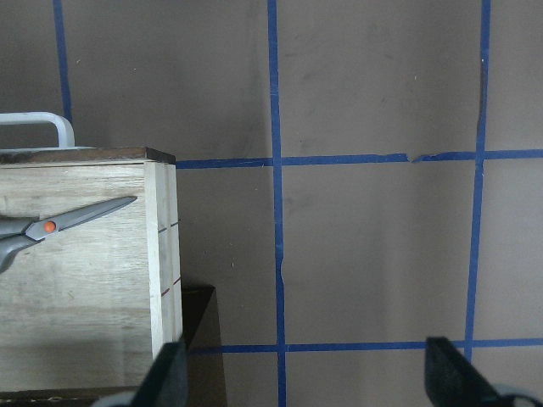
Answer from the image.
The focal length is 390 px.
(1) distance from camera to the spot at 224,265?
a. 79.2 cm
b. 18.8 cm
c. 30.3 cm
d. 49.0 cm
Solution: d
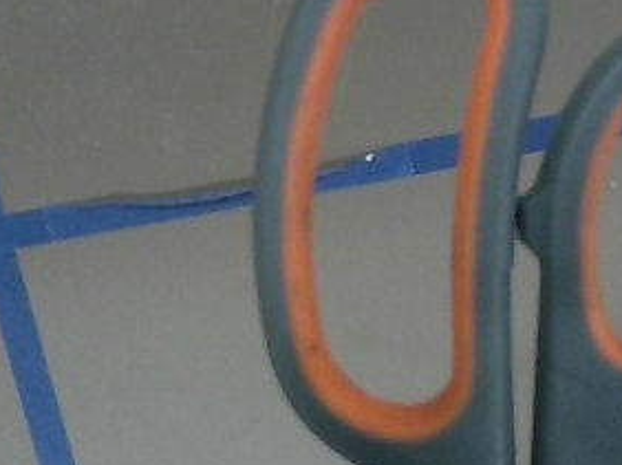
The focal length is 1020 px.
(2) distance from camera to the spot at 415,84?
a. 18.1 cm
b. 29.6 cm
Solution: b
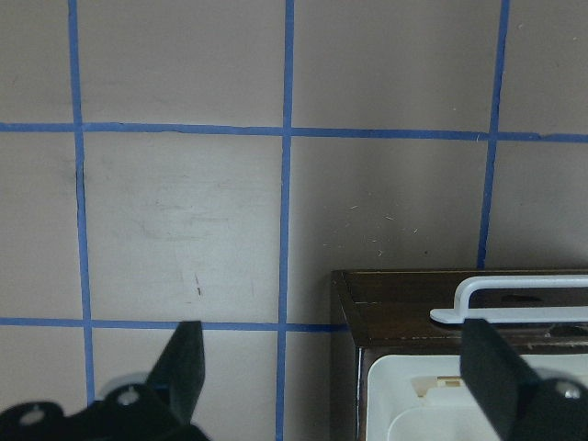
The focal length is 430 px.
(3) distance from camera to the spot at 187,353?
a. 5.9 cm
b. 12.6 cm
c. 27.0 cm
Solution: b
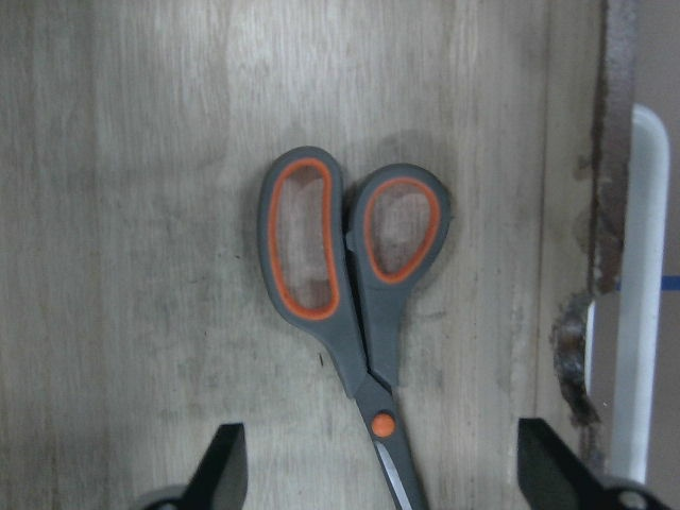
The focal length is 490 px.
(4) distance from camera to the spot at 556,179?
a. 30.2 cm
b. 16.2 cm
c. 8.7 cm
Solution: b
